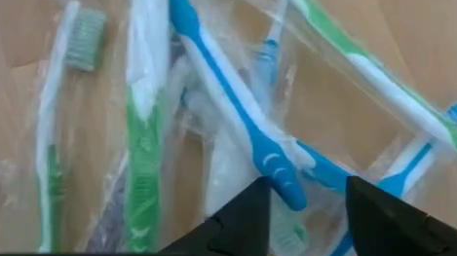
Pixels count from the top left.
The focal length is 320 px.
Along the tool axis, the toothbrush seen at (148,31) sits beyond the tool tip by 29 millimeters.
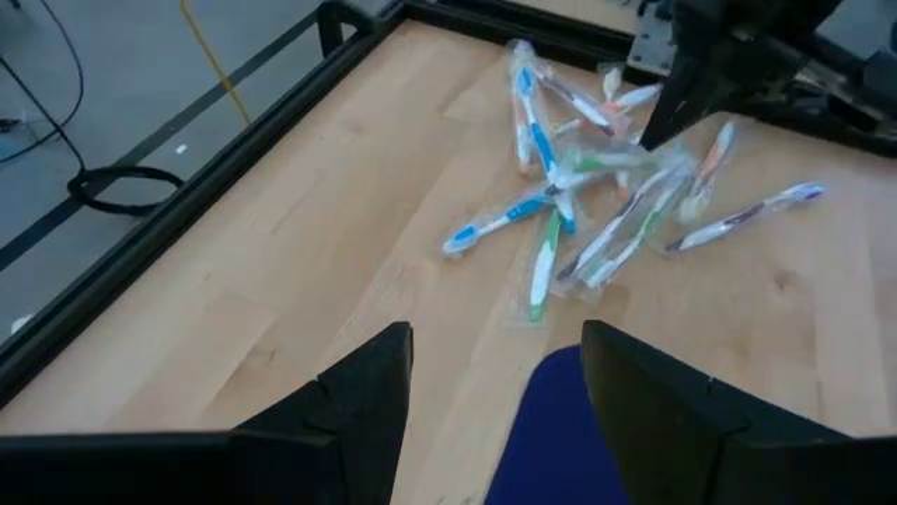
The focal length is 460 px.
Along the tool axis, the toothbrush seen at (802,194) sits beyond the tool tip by 315 millimeters.
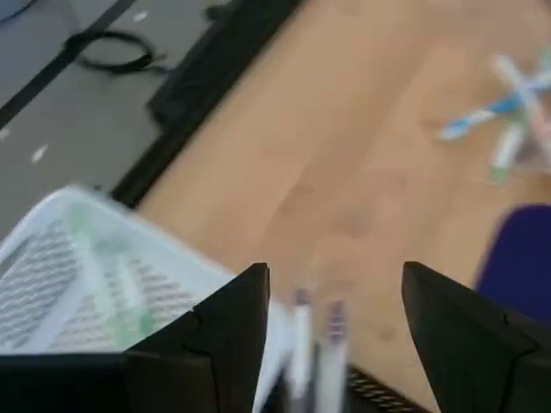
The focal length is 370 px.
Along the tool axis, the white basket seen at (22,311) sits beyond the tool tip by 133 millimeters.
